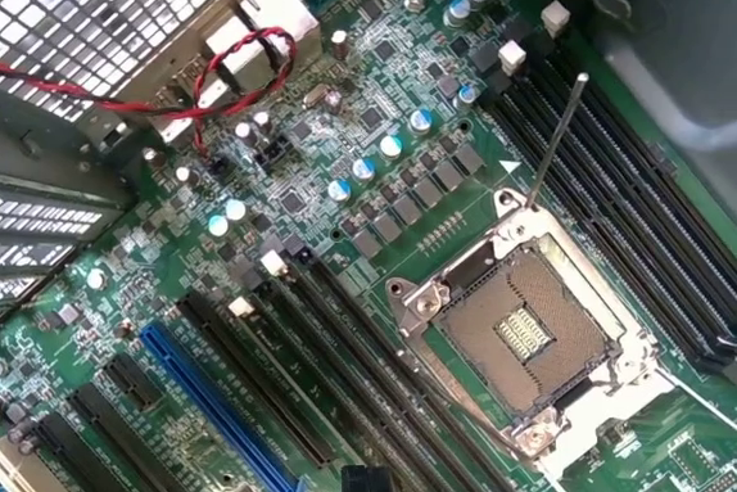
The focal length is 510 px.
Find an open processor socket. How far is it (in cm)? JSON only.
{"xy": [532, 323], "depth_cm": 20.6}
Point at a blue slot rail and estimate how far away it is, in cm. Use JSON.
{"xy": [224, 419], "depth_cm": 20.4}
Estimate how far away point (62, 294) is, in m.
0.213
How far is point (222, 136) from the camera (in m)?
0.205
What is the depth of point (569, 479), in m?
0.211
